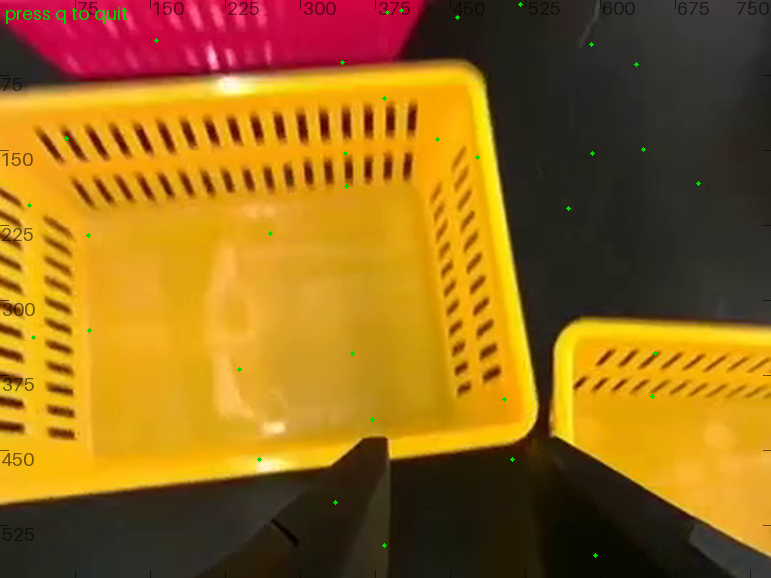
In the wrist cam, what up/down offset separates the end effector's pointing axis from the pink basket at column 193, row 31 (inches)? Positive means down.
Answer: -3.3
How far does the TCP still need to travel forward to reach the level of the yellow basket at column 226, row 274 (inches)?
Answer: 5.4
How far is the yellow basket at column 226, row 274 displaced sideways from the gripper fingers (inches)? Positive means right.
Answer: -3.1
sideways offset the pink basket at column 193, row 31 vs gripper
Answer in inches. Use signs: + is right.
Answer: -3.4
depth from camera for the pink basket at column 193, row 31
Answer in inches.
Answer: 8.7
